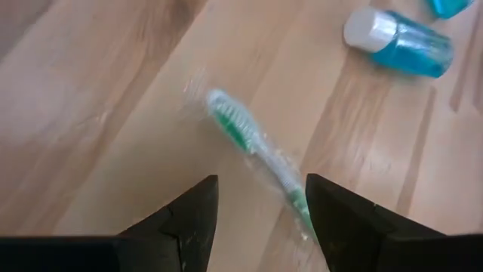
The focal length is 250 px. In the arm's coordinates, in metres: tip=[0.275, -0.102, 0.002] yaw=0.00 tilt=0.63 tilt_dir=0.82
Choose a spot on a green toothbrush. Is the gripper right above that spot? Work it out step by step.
Green toothbrush: pixel (275, 168)
Going straight down, the gripper lands at: (250, 179)
Offset right in the picture ~ 0.015 m
Offset up in the picture ~ 0.005 m
Picture right, in the arm's axes = (cos(yaw), sin(yaw)) = (cos(0.00), sin(0.00)) = (1.000, 0.000)
Picture up, in the arm's axes = (-sin(yaw), cos(yaw)) = (0.000, 1.000)
Move = offset right * picture right + offset up * picture up = 0.015 * (1.000, 0.000) + 0.005 * (0.000, 1.000) = (0.015, 0.005) m
Target = tip + move = (0.275, -0.102) + (0.015, 0.005) = (0.290, -0.097) m
Length of the move = sqrt(0.015**2 + 0.005**2) = 0.016 m
Lined up (within 0.02 m)? 0.016 < 0.02, so yes
